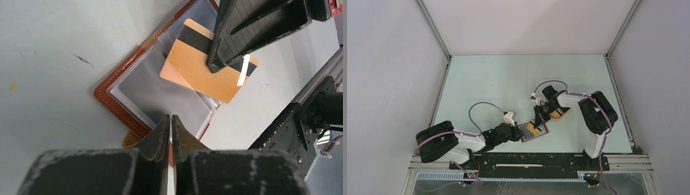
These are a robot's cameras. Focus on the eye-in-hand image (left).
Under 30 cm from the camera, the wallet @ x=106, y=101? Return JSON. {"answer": true}
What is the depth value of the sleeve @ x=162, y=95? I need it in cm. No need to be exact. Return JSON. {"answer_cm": 16}
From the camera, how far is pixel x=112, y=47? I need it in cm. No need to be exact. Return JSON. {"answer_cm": 14}
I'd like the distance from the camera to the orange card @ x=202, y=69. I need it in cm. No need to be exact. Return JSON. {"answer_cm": 16}
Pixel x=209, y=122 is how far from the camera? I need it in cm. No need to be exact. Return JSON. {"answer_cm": 19}
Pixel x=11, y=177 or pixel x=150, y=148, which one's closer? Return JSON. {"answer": "pixel x=150, y=148"}
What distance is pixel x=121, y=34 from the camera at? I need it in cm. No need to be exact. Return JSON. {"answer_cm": 14}
